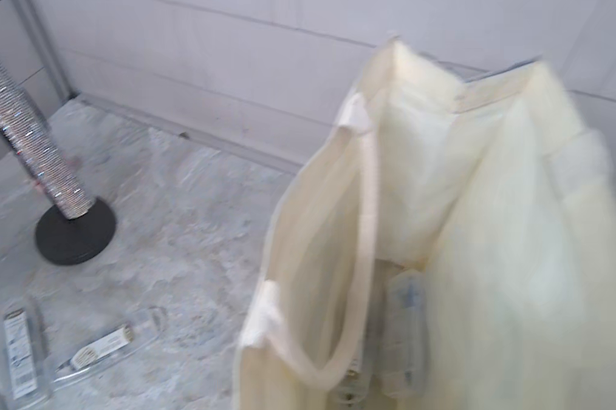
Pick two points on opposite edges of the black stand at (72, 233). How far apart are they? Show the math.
True size ~ 11.3 cm
Edges: (35, 240), (115, 226)
Apparent size = sqrt((115 - 35)**2 + (240 - 226)**2) = 81 px
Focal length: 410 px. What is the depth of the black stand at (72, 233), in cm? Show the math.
Distance from the camera = focal length * true size / apparent size = 410 * 11.3 / 81 = 57.2 cm
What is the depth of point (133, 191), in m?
0.66
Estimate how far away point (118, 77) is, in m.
0.74
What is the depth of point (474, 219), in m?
0.36
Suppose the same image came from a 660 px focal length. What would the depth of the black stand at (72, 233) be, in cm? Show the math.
Distance from the camera = focal length * true size / apparent size = 660 * 11.3 / 81 = 92.1 cm
